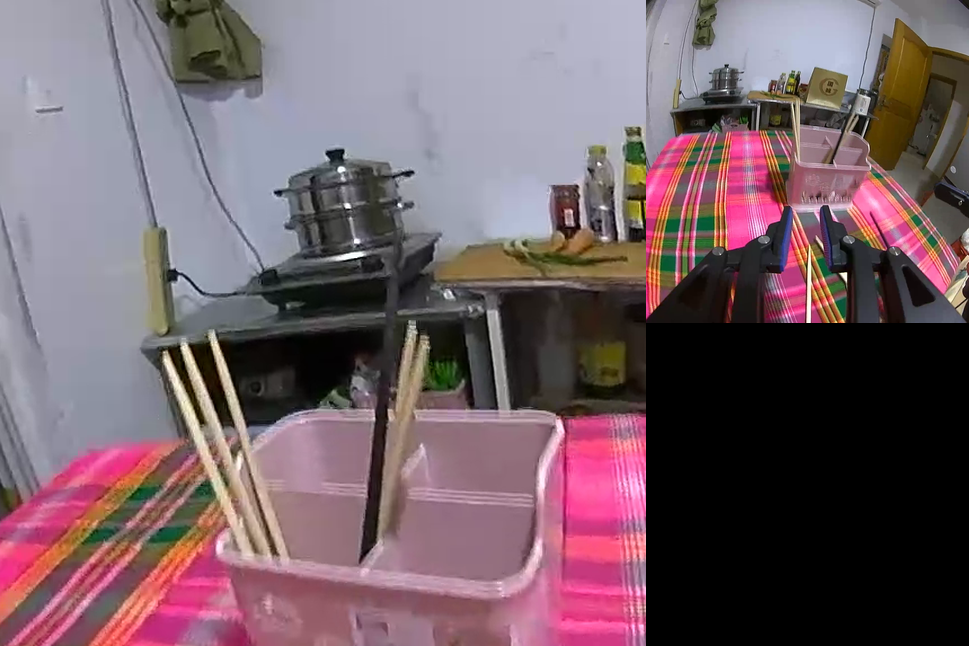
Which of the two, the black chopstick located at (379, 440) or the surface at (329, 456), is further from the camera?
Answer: surface at (329, 456)
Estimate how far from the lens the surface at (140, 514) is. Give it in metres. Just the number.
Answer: 0.601
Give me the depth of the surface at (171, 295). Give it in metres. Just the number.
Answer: 1.546
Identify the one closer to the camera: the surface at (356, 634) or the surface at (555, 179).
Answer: surface at (356, 634)
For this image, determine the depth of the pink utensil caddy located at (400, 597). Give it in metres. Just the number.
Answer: 0.253
